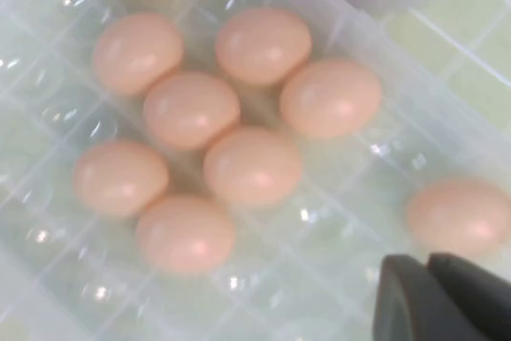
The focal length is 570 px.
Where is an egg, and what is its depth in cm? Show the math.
Position in the image: (262, 43)
Endpoints: (228, 73), (296, 16)
Size in the image = sqrt((296 - 228)^2 + (73 - 16)^2) = 89 px
Actual size ≈ 4.8 cm
Depth = focal length * actual size / size in the image = 570 * 4.8 / 89 = 30.7 cm
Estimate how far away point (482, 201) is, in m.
0.289
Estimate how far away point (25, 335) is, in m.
0.347
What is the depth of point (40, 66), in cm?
37.1
